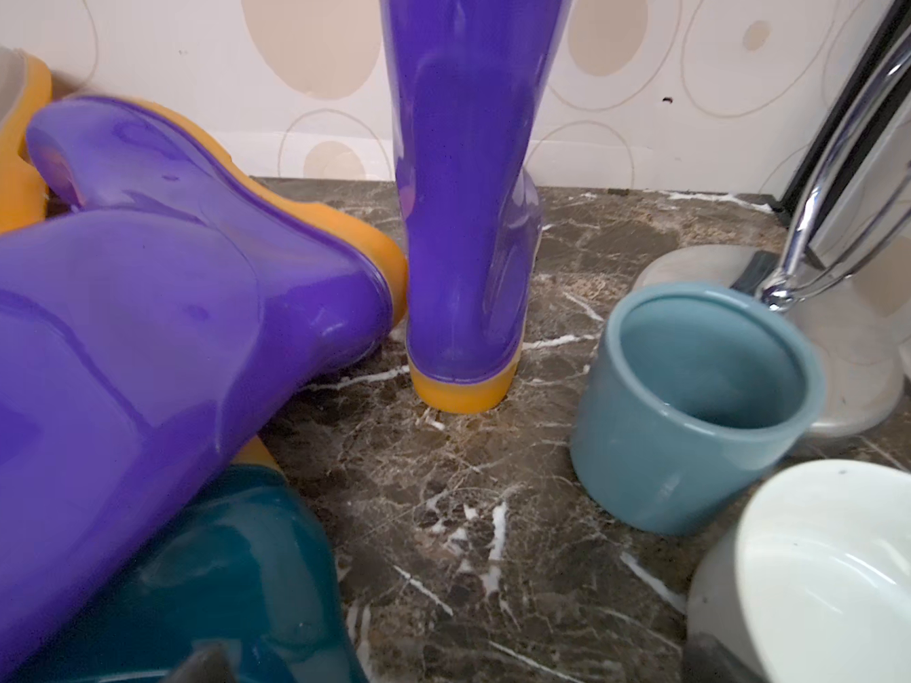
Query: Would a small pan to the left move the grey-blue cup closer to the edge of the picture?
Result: Yes
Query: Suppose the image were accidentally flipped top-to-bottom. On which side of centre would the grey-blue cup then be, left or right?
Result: Right
